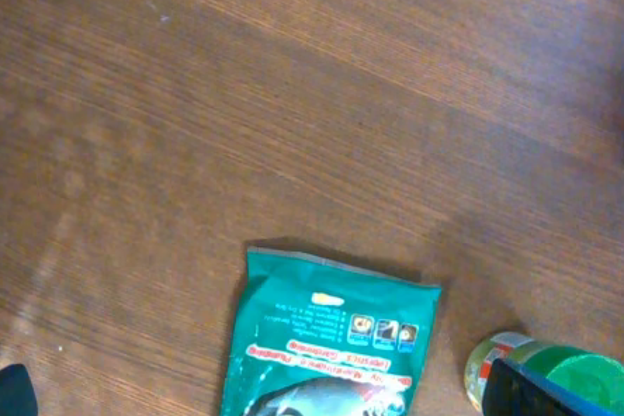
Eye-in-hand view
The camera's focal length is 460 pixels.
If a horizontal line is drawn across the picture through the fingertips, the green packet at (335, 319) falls above it.
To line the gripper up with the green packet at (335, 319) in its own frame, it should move 0.05 m to the right and 0.12 m down.
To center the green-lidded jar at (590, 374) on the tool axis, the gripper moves 0.19 m to the right and 0.12 m down.
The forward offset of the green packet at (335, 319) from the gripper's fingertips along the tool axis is 0.18 m.
